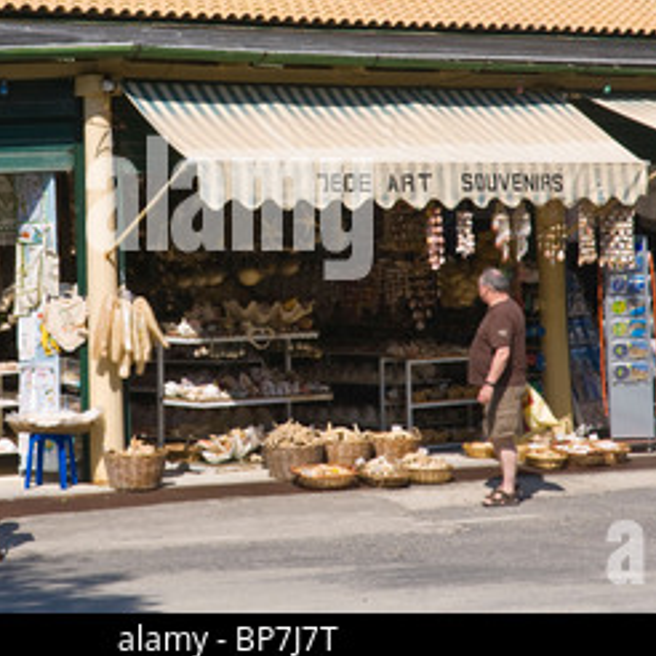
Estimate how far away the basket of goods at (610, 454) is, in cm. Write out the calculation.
Edge pixels: (593, 449), (629, 449)
True size ~ 35.6 cm
Apparent size = 629 - 593 = 36 px
Focal length ~ 1570 px
Distance from the camera = focal length * true size / apparent size = 1570 * 35.6 / 36 = 1552.6 cm
